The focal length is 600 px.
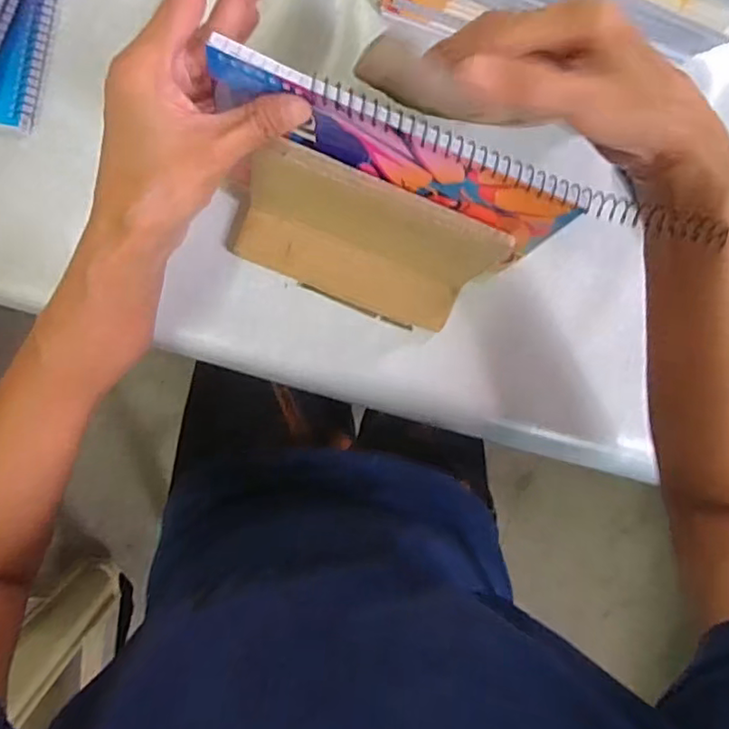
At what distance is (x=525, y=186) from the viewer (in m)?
0.292

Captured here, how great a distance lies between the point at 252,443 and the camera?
59.9 cm

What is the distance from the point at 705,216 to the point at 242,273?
0.282 metres

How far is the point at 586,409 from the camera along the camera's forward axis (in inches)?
18.34

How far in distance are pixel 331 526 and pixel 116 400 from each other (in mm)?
856

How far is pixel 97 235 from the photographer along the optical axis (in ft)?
0.934

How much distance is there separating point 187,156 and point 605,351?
33.9 cm

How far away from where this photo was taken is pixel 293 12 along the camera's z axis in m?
0.429

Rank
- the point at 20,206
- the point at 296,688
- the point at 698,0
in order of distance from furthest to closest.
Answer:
the point at 20,206 > the point at 698,0 > the point at 296,688

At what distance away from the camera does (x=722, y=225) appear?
292 millimetres

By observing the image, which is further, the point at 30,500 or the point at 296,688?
the point at 30,500

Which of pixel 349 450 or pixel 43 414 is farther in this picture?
pixel 349 450

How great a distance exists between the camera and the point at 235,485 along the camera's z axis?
0.569 m

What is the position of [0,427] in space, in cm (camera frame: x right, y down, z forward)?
(-18.7, 3.2, 30.7)

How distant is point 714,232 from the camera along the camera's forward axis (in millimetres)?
295

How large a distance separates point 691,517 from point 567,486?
105.9 cm

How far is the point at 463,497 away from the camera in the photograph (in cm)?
60.0

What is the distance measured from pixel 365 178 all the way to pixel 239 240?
0.126 m

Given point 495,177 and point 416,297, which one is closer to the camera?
point 495,177

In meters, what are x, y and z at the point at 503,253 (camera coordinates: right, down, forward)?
(0.079, -0.063, 0.341)

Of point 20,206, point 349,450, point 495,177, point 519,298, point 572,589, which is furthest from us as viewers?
point 572,589

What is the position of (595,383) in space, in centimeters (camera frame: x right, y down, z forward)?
(18.1, 1.4, 46.6)

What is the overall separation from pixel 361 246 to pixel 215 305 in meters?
0.109
